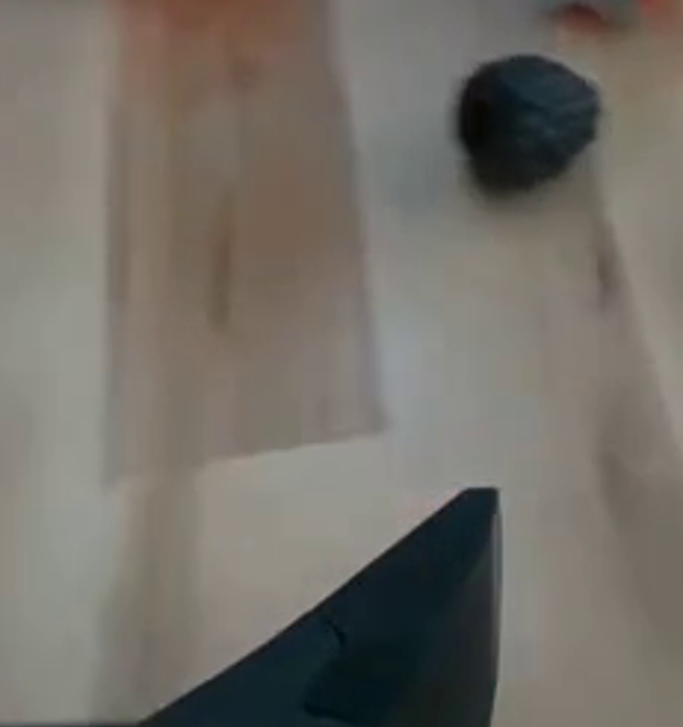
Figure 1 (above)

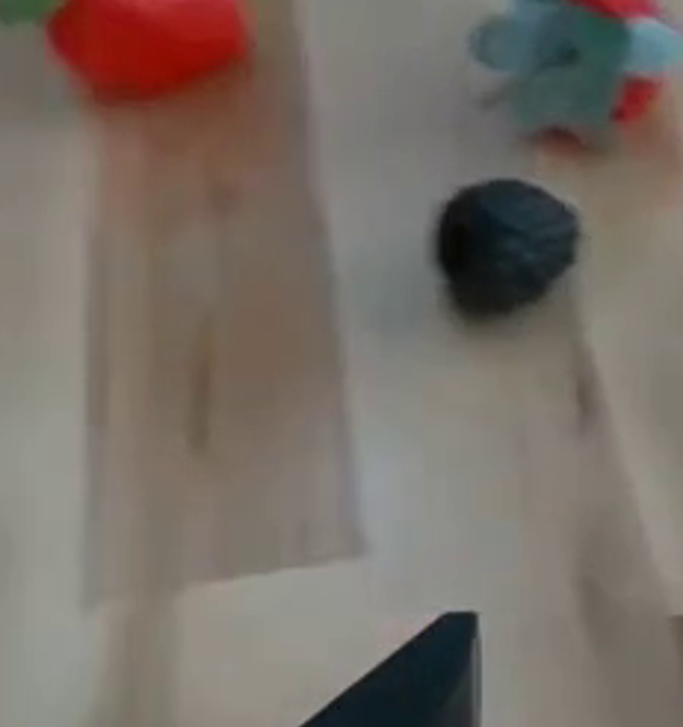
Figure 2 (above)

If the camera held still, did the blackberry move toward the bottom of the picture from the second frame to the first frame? no
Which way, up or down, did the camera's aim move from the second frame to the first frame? down
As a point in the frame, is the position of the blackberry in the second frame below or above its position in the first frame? below
